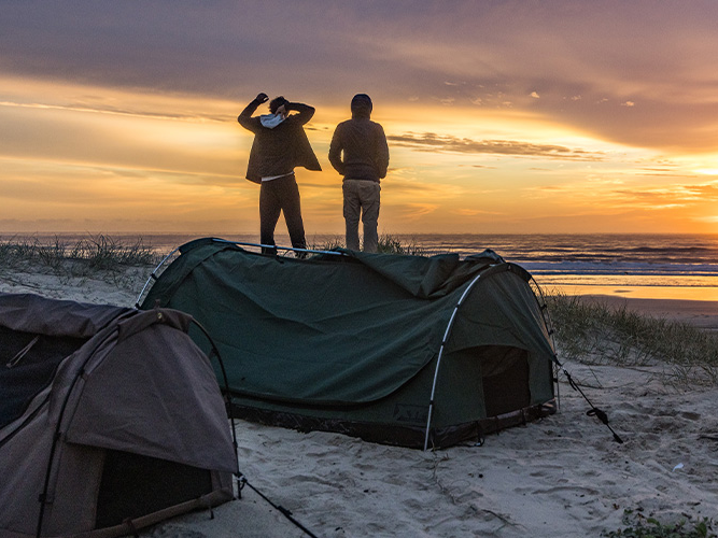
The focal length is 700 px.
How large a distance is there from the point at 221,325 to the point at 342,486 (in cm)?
240

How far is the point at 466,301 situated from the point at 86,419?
2963 mm

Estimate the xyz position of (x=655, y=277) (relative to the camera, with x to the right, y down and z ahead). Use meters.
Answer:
(9.74, 0.27, 23.35)

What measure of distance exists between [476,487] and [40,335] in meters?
2.64

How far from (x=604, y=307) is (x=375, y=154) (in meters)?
4.48

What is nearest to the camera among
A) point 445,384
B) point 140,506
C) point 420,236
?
point 140,506

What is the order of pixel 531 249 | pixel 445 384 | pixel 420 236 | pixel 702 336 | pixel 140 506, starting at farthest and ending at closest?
pixel 420 236
pixel 531 249
pixel 702 336
pixel 445 384
pixel 140 506

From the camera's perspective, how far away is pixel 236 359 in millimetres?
5922

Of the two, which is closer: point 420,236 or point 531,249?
point 531,249

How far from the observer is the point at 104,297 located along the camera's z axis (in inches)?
351

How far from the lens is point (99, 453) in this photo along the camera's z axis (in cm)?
325

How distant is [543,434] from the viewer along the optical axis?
5.50 metres

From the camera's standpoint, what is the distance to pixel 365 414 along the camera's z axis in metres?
5.14

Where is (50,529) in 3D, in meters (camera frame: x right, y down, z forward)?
(-1.38, 1.17, 3.10)

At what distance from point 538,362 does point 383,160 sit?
3.72m

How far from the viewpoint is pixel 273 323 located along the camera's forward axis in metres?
6.02

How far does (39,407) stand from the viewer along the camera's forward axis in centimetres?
326

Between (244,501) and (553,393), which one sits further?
(553,393)

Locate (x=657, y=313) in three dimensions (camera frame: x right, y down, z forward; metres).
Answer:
(5.69, 0.85, 13.55)

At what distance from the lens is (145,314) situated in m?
3.43

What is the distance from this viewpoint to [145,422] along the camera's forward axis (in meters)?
3.22

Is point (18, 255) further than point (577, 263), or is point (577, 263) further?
point (577, 263)

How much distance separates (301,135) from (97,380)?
17.6 feet
